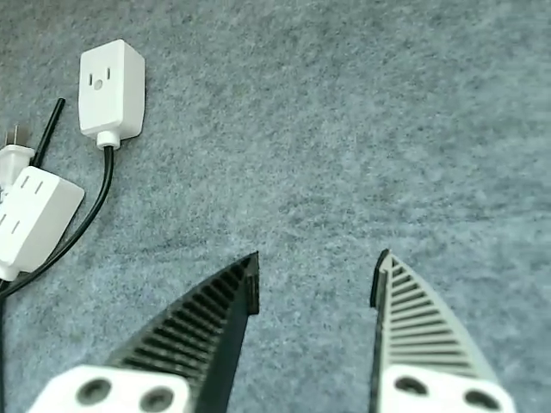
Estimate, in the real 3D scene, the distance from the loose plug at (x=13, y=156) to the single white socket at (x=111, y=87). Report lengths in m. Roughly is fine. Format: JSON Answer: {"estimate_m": 0.07}
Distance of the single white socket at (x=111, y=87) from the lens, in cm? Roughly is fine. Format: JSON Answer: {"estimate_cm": 20}
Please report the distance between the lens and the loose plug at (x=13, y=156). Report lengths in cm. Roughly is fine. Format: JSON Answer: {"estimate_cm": 21}
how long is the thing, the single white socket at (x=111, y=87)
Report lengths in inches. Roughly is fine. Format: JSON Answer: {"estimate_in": 2}
